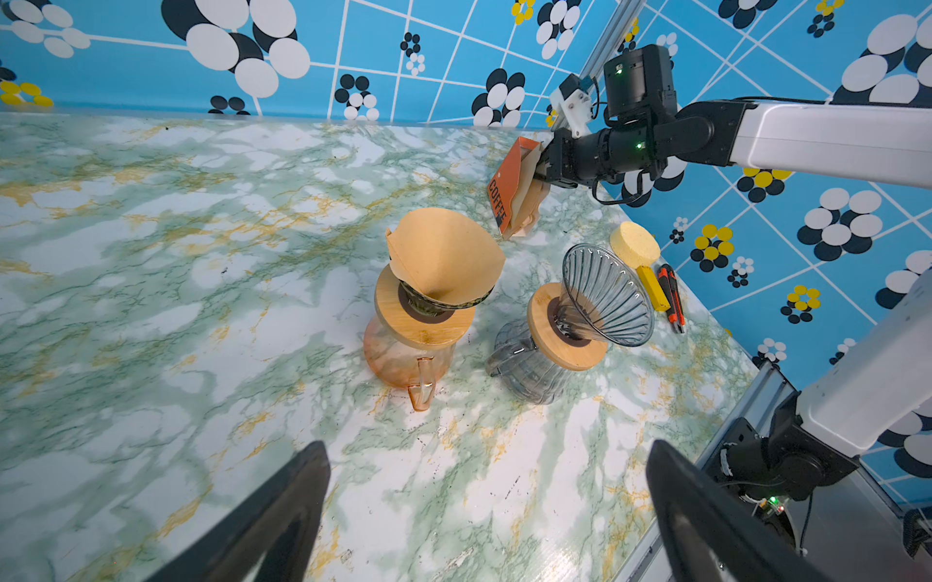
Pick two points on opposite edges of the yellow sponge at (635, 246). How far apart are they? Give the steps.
Real size ≈ 9.3 cm
Edges: (618, 229), (652, 263)
Size in pixels = √((652 - 618)² + (263 - 229)²) = 48 px
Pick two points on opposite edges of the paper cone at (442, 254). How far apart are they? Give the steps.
Real size ≈ 9.3 cm
Edges: (398, 225), (492, 287)
Size in pixels = √((492 - 398)² + (287 - 225)²) = 113 px
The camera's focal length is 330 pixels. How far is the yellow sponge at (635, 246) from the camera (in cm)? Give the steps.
Depth = focal length · real size / size in pixels = 330 · 9.3 / 48 = 63.9 cm
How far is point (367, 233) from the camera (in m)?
0.464
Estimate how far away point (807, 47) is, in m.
0.554
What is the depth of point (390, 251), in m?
0.249
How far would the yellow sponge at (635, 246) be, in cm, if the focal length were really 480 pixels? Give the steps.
Depth = focal length · real size / size in pixels = 480 · 9.3 / 48 = 93.0 cm
